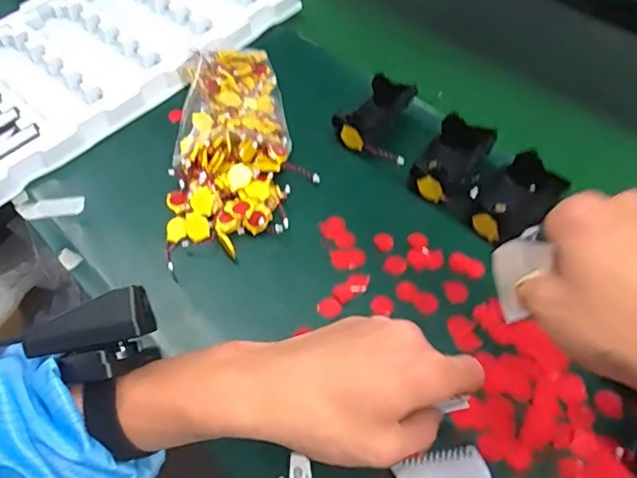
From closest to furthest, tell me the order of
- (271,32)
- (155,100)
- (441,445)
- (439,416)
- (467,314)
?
(439,416), (441,445), (467,314), (155,100), (271,32)

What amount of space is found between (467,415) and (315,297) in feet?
0.43

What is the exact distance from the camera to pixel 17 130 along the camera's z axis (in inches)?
18.58

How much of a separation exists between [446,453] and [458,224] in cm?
18.8

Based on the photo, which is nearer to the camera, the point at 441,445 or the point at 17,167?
the point at 441,445

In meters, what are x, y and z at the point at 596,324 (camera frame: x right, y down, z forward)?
(0.120, 0.039, 0.248)

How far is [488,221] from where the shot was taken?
431 millimetres

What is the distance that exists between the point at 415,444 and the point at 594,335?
9.9cm

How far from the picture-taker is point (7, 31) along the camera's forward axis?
571 mm

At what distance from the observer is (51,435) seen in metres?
0.25

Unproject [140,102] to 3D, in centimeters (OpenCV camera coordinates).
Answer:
(-18.3, -13.9, 51.2)

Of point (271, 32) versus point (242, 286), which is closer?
point (242, 286)

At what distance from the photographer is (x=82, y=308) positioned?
0.878ft

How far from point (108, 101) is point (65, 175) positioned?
0.287 feet

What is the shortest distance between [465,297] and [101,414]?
27.4 cm

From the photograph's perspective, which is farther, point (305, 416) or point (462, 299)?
point (462, 299)

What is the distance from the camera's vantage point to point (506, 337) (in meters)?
0.39

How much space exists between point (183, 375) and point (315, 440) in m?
0.08

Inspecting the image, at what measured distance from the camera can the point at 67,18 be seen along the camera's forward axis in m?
0.61

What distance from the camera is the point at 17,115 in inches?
19.01

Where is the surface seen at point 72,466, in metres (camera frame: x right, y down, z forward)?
(-0.133, 0.124, 0.254)

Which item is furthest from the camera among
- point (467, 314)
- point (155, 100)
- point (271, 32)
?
point (271, 32)

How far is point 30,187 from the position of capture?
45.4 centimetres
